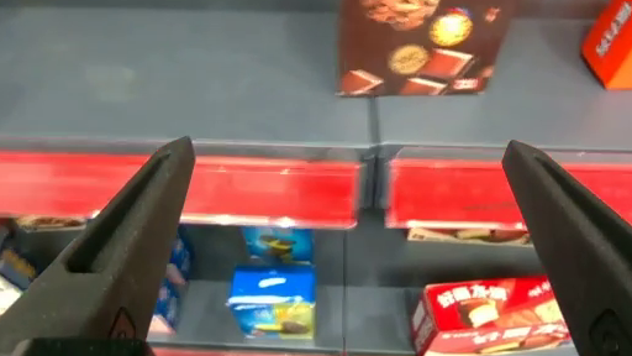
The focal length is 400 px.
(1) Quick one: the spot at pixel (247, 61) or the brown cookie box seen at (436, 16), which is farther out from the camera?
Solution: The spot at pixel (247, 61).
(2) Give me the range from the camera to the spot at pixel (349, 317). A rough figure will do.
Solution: 570mm.
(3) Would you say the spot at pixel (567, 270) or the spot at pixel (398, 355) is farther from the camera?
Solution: The spot at pixel (398, 355).
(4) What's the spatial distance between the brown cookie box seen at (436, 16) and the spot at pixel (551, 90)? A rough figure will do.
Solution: 97mm.
